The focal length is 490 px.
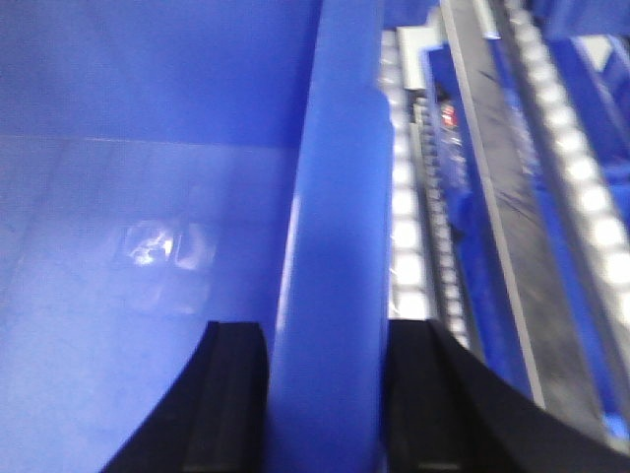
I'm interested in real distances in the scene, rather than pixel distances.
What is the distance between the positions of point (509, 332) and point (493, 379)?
0.851ft

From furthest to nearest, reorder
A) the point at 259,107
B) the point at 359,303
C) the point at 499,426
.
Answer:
the point at 259,107 > the point at 359,303 > the point at 499,426

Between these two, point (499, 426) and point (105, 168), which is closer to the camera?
point (499, 426)

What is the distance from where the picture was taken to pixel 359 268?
0.101 meters

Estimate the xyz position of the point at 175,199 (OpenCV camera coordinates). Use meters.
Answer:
(-0.085, -0.013, 0.300)

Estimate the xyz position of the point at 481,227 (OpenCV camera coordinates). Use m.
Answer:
(0.131, 0.006, 0.382)

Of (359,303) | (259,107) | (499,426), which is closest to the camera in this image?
(499,426)

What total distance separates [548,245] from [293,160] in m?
0.198

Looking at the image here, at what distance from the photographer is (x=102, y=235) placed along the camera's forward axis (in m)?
0.292

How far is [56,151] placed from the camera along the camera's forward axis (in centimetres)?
31.9

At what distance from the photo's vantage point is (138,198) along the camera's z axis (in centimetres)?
30.1

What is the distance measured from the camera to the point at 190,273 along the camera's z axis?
279 millimetres

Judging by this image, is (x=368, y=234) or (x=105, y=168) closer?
(x=368, y=234)

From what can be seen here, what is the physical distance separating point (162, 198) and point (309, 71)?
0.126m

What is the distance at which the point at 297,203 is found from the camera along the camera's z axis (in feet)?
0.360

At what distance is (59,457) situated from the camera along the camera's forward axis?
0.242 metres

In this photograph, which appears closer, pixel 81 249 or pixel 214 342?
pixel 214 342

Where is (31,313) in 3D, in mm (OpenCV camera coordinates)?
(-160, 53, 277)

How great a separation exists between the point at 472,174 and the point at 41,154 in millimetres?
327

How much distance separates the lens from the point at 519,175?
39.9cm

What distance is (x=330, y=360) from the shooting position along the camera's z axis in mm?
93

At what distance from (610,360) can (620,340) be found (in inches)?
0.55

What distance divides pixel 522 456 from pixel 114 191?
28.9 centimetres
